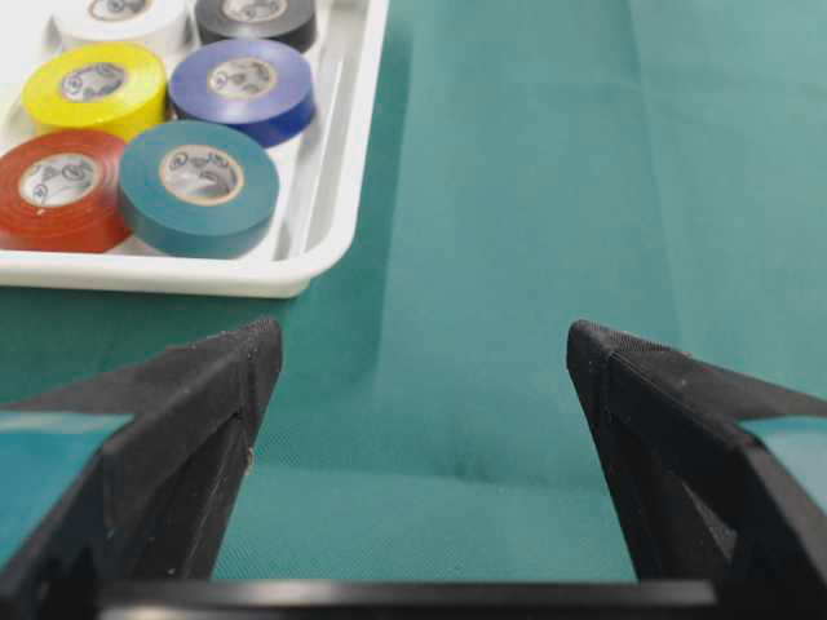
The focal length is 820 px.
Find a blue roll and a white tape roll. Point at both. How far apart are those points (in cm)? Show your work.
Blue roll: at (246, 84), depth ≈ 43.9 cm
White tape roll: at (157, 25), depth ≈ 46.4 cm
Offset in the image plane ≈ 6.9 cm
Depth offset = 46.4 − 43.9 = 2.5 cm
Straight-line distance = √(offset in the image plane² + depth offset²) = √(6.9² + 2.5²) = 7.3 cm
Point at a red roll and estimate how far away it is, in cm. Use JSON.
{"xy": [58, 181], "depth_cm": 40.0}
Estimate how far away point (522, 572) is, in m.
0.282
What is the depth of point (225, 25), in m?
0.465
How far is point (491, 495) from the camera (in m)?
0.301
